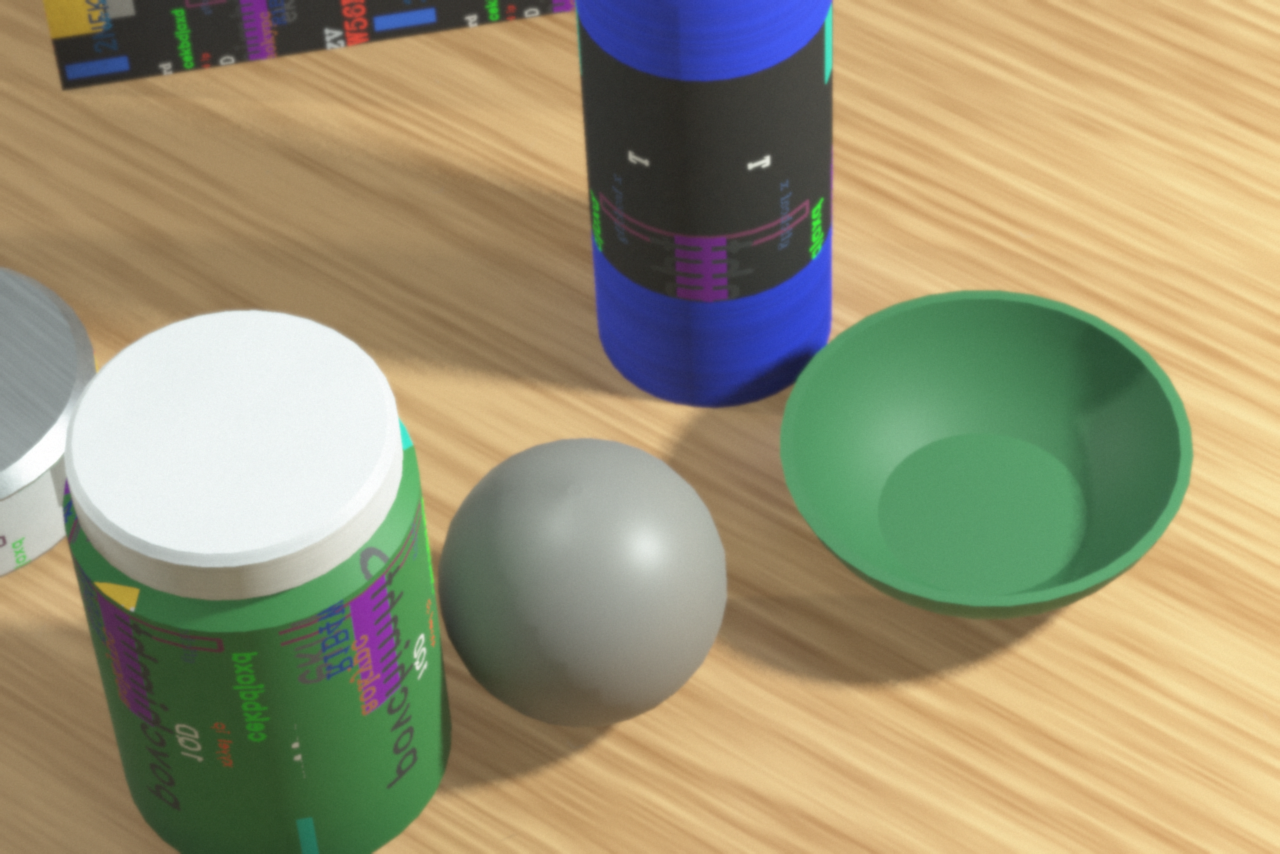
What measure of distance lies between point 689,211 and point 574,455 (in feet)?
0.241

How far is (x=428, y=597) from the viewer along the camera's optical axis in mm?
836

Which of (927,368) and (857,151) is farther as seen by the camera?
(857,151)

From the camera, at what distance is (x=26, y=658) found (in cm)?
91.2

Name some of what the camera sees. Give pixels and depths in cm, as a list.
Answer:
- bowl (986, 452): 93.7 cm
- jar (258, 587): 78.5 cm

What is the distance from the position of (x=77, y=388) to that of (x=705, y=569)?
6.60 inches

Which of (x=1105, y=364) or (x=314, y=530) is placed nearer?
(x=314, y=530)

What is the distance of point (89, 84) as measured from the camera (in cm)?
103.5

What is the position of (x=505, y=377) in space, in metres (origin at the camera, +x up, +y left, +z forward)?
(0.013, 0.034, 0.964)

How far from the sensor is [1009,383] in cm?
94.0

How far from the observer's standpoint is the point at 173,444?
0.798 metres

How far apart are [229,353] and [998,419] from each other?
0.218 metres

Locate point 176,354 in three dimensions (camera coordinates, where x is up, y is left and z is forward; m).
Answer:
(0.015, 0.099, 0.814)

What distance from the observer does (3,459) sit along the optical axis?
90.7 cm

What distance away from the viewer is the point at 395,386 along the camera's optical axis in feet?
3.160

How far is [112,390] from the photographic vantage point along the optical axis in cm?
80.8

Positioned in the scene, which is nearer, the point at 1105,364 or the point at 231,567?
the point at 231,567

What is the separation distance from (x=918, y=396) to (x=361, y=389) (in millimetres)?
185
